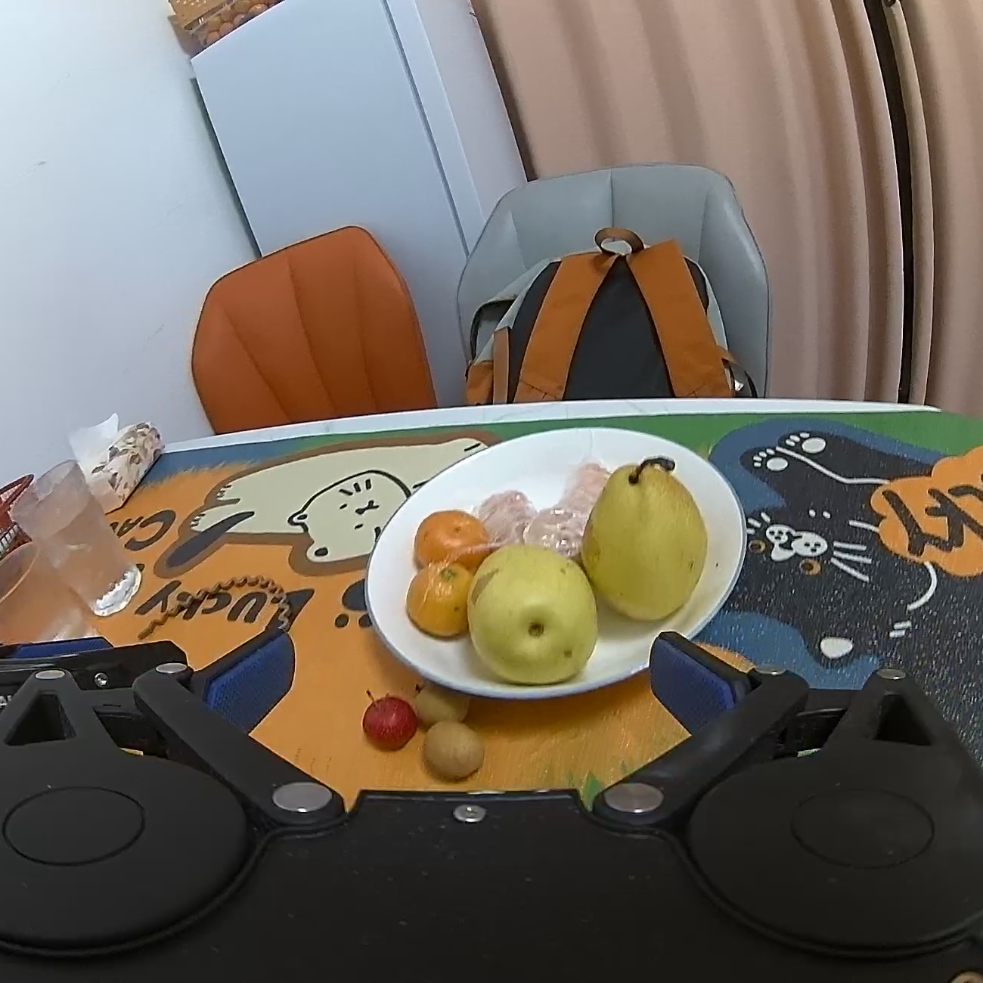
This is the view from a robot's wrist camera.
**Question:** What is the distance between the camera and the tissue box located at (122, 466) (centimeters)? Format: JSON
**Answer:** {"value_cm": 61.1}

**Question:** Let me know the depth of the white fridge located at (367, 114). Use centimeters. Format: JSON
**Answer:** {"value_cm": 89.5}

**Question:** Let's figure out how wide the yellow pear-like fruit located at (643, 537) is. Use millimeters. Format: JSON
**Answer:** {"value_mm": 58}

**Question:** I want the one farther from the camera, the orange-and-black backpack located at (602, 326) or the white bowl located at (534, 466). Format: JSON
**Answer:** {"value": "orange-and-black backpack"}

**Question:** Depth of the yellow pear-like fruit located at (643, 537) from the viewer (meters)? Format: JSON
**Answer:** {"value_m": 0.230}

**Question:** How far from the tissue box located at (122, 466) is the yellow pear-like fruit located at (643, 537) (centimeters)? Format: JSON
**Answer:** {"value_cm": 63.8}

